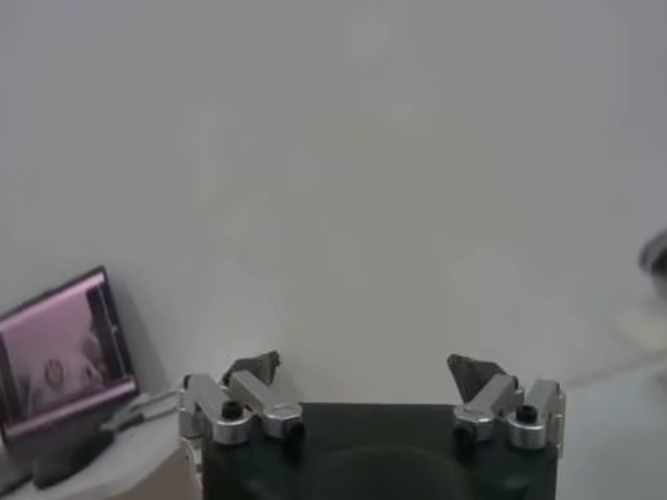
farther from camera (pixel (446,341) vs pixel (636,449)): pixel (446,341)
depth reading for pixel (640,443): 464 mm
pixel (383,353) depth value: 704 mm
depth at pixel (605,423): 522 mm
